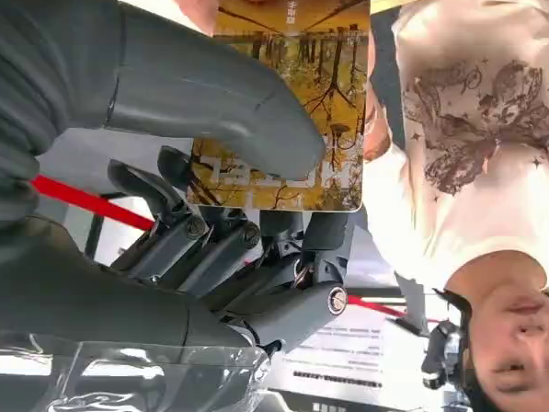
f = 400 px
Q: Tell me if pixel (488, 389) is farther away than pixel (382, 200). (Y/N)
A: N
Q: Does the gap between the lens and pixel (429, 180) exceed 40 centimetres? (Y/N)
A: Y
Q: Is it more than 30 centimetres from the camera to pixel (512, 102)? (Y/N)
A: Y
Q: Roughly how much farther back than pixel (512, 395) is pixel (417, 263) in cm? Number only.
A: 21.3
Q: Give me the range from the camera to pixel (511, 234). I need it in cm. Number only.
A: 56.1
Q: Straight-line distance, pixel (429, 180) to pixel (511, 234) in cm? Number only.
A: 15.5
